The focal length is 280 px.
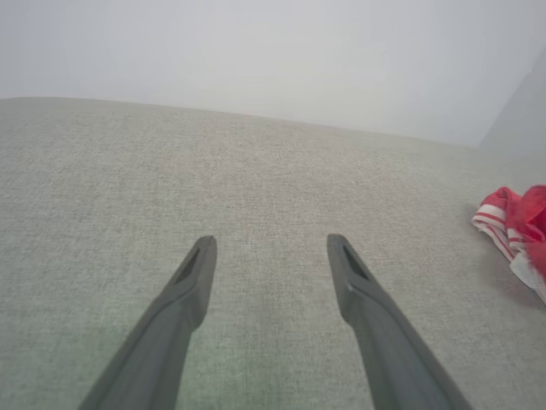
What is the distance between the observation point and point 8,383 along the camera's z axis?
12.2 centimetres

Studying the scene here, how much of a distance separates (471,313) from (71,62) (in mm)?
655

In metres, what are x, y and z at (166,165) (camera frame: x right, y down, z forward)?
(-0.097, -0.036, 0.251)

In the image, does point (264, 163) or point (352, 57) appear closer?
point (264, 163)

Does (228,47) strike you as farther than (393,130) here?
No

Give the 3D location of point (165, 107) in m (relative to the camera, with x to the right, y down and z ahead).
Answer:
(-0.142, -0.129, 0.360)

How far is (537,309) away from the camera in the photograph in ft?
0.647

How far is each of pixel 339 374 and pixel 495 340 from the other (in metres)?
0.111

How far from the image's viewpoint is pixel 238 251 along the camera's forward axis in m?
0.190

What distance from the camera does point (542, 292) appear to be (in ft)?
0.665

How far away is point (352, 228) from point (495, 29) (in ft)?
1.996

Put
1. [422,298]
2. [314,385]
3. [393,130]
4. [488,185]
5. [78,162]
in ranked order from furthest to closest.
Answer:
[393,130] > [488,185] > [78,162] > [422,298] > [314,385]

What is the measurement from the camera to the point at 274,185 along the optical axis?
0.249 metres

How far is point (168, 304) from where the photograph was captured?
2.84 inches

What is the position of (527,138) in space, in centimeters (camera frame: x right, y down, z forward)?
(63.1, -16.6, 66.0)

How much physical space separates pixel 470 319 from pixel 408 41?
53.7 cm

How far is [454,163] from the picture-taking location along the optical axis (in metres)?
0.347

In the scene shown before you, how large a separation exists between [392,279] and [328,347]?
0.070m

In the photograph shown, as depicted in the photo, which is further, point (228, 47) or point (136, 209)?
point (228, 47)

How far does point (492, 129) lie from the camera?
668 mm

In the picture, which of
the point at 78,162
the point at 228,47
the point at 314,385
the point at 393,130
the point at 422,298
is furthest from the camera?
the point at 393,130

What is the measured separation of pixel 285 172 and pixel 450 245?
0.154 meters

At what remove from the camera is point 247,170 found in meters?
0.262
